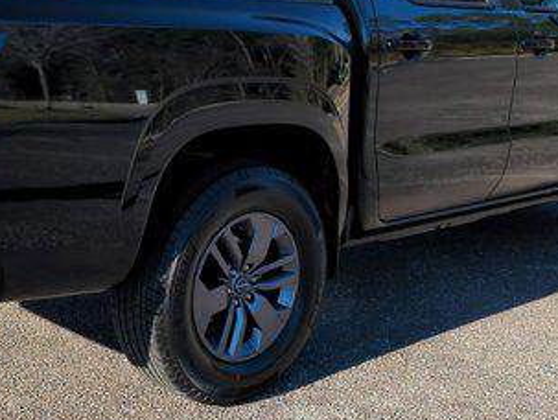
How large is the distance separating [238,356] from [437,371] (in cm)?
85

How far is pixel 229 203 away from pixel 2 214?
2.74 ft

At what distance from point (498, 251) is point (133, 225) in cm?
315

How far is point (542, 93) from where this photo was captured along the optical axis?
4.66 m

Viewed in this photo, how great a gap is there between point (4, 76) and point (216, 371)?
1305 millimetres

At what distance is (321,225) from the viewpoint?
3.67 meters

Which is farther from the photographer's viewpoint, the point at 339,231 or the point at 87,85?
the point at 339,231

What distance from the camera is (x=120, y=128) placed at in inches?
115

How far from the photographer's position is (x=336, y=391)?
3.69m

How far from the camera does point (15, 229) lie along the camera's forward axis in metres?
2.78

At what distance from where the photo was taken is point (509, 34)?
4390 mm

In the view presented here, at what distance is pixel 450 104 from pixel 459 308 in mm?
1035

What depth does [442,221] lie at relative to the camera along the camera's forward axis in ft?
14.3

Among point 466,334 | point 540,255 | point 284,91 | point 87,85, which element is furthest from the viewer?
point 540,255

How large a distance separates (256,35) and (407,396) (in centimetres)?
139

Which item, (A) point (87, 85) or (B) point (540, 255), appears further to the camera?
(B) point (540, 255)

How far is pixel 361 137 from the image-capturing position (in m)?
3.80

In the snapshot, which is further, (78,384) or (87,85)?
(78,384)

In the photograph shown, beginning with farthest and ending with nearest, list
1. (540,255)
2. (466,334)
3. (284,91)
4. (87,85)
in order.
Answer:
(540,255) > (466,334) > (284,91) > (87,85)

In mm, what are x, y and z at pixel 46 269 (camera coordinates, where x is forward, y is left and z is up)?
(2901, 677, -176)

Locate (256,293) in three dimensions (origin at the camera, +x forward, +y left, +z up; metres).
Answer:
(3.54, 0.08, -0.29)

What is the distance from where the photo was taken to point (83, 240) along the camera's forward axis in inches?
116

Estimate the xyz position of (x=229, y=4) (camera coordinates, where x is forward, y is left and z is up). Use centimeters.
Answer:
(324, 16, 67)
